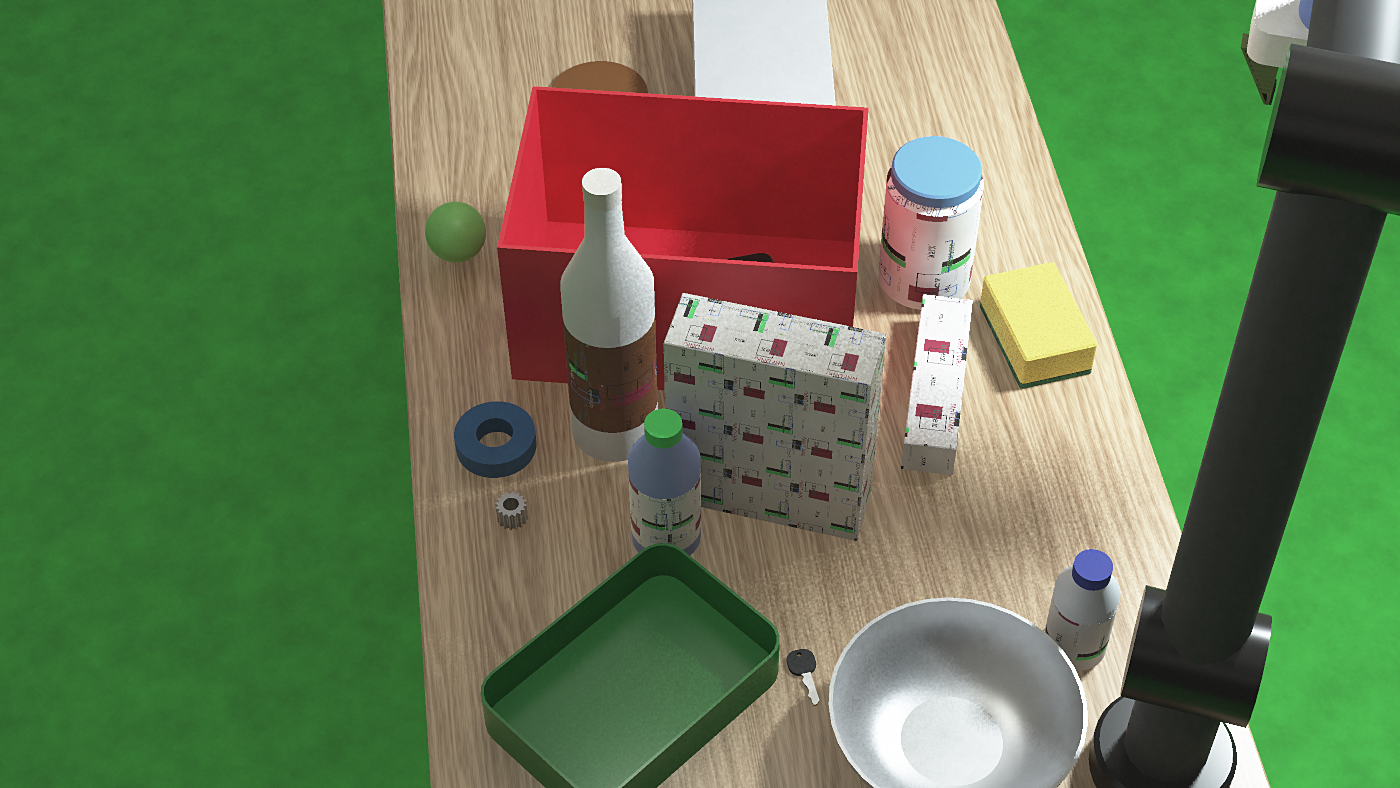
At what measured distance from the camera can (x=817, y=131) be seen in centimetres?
188.8

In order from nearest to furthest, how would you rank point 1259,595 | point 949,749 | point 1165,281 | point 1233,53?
point 1259,595 < point 949,749 < point 1165,281 < point 1233,53

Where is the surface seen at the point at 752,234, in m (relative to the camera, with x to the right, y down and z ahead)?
(0.050, -0.151, 1.997)

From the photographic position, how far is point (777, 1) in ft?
6.965

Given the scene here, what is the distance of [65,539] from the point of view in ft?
9.017

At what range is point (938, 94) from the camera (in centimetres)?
212.7

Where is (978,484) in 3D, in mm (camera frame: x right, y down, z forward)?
(239, 78, 1811)

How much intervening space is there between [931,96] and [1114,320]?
0.951 m

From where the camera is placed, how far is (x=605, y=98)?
1.882 metres

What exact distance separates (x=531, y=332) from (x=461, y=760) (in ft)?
1.290

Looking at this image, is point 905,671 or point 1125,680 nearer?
point 1125,680

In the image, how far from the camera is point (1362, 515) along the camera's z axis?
2.765m

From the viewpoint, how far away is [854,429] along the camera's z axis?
166.1cm

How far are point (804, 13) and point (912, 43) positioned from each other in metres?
0.134

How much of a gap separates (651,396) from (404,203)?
388 millimetres

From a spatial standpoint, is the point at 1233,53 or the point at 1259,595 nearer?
the point at 1259,595

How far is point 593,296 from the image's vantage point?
1678 mm

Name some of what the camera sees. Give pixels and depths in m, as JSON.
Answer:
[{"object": "bottle", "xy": [1084, 608], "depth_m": 1.629}]
